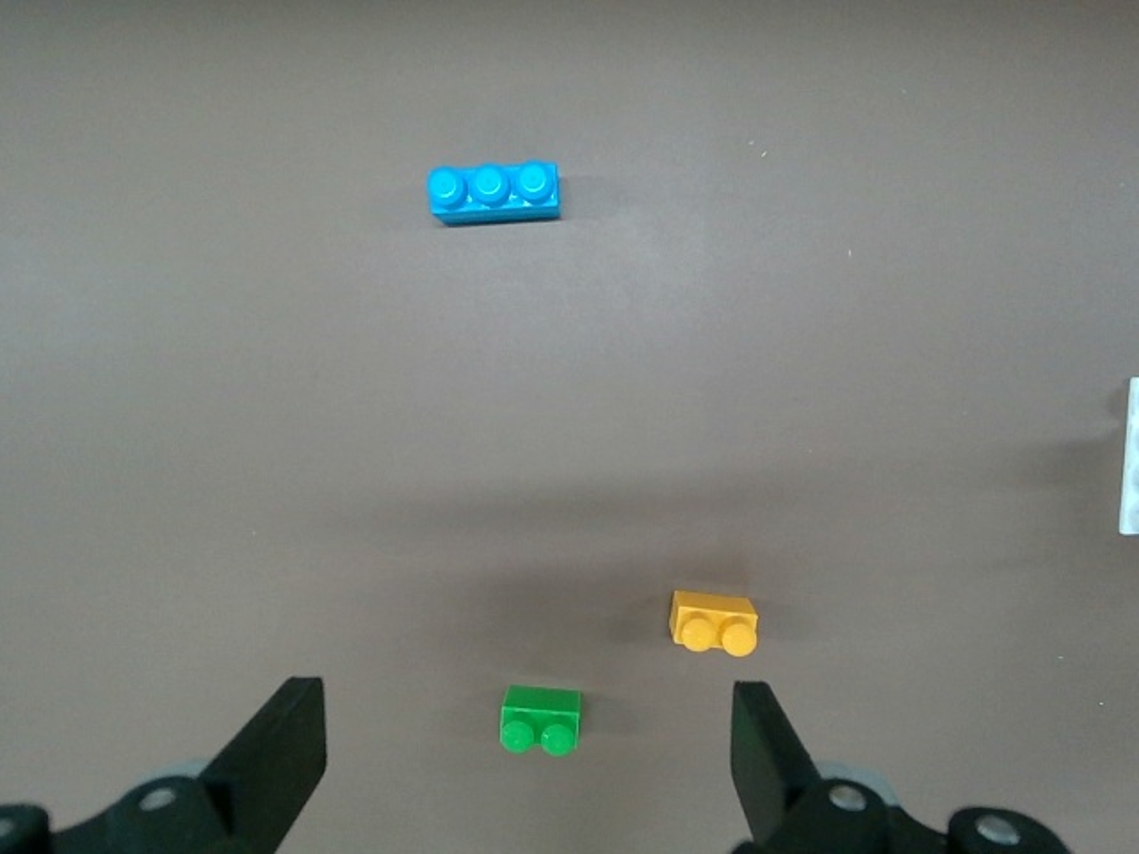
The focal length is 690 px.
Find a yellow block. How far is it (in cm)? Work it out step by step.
Position in the image: (705, 621)
Edge pixels: (669, 619), (756, 628)
Size in pixels = sqrt((756 - 669)**2 + (628 - 619)**2) = 87 px
Actual size ~ 6.6 cm
Depth = focal length * actual size / size in pixels = 690 * 6.6 / 87 = 52.3 cm
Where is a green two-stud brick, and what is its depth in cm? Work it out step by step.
Position in the image: (540, 716)
Edge pixels: (500, 717), (578, 724)
Size in pixels = sqrt((578 - 500)**2 + (724 - 717)**2) = 78 px
Actual size ~ 6.3 cm
Depth = focal length * actual size / size in pixels = 690 * 6.3 / 78 = 55.7 cm
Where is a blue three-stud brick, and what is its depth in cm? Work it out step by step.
Position in the image: (481, 194)
Edge pixels: (428, 196), (557, 189)
Size in pixels = sqrt((557 - 428)**2 + (196 - 189)**2) = 129 px
Actual size ~ 9.1 cm
Depth = focal length * actual size / size in pixels = 690 * 9.1 / 129 = 48.7 cm
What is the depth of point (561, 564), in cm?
57.0
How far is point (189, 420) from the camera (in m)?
0.56
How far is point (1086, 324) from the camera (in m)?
0.54
